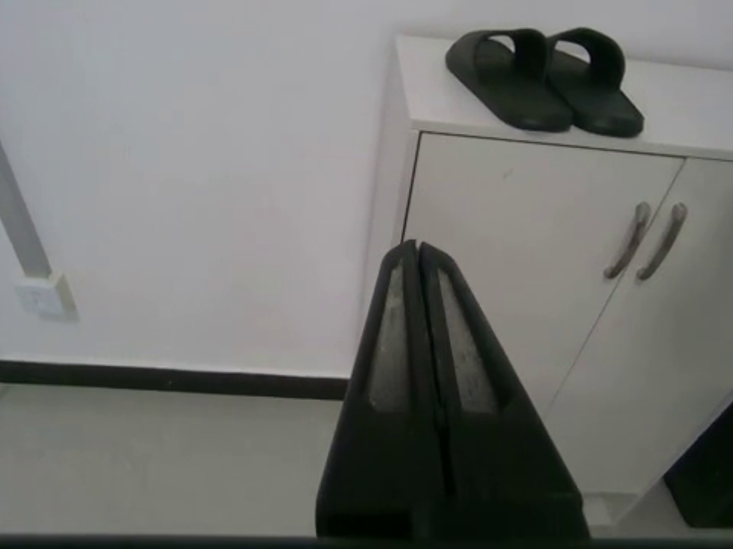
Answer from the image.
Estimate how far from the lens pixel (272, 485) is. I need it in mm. 794mm
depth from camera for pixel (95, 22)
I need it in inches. 20.7in
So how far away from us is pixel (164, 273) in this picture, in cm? 73.1cm
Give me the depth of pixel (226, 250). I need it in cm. 70.9cm
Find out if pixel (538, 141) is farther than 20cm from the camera Yes
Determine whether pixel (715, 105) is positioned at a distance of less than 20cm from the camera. No
